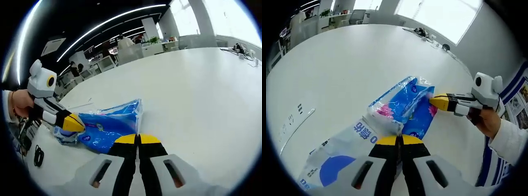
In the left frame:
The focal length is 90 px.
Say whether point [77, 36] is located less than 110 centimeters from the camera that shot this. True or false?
False
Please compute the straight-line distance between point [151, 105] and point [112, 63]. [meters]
2.416 meters
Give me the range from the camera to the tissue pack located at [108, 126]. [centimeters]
14.6 centimeters
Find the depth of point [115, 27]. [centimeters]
399.0 centimeters
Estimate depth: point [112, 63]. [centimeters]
230.8 centimeters
